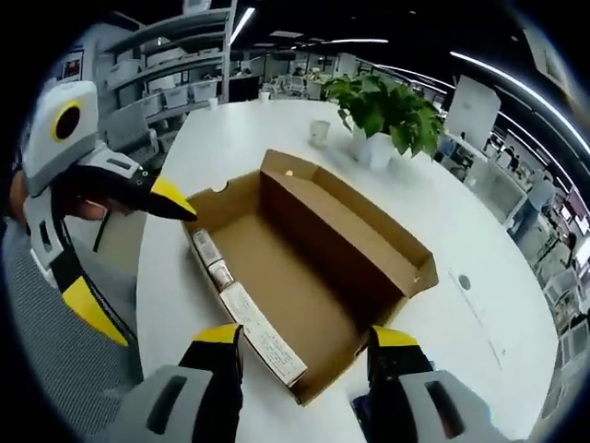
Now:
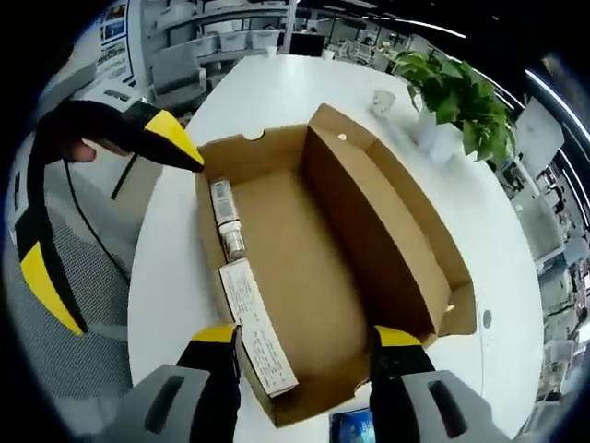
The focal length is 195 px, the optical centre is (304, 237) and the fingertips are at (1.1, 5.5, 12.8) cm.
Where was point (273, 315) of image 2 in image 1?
[272, 320]
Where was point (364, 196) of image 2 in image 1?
[318, 216]
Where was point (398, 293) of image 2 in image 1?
[369, 281]
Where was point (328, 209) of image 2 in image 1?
[293, 234]
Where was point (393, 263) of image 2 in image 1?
[356, 261]
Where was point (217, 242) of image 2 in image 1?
[209, 279]
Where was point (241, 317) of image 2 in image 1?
[246, 326]
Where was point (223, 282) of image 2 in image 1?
[225, 303]
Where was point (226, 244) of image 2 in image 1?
[217, 279]
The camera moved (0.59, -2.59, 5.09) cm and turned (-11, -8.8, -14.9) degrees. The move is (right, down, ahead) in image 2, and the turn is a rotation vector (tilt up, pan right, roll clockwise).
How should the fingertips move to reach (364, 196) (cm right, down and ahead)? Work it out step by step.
Same point in image 1: (318, 216)
Lens distortion: too large to triangulate
Depth ~ 18.6 cm
Right of the camera ~ 6.0 cm
Down from the camera ~ -4.1 cm
From the fingertips = (right, down, depth) - fingertips = (6.0, -4.1, 18.6) - (1.1, 5.5, 12.8) = (4.9, -9.6, 5.8) cm
Between the fingers? no
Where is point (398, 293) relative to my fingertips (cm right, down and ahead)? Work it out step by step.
Same point in image 1: (369, 281)
Lens distortion: too large to triangulate
Depth ~ 17.3 cm
Right of the camera ~ 9.3 cm
Down from the camera ~ 5.5 cm
From the fingertips = (right, down, depth) - fingertips = (9.3, 5.5, 17.3) - (1.1, 5.5, 12.8) = (8.2, 0.0, 4.5) cm
Between the fingers? no
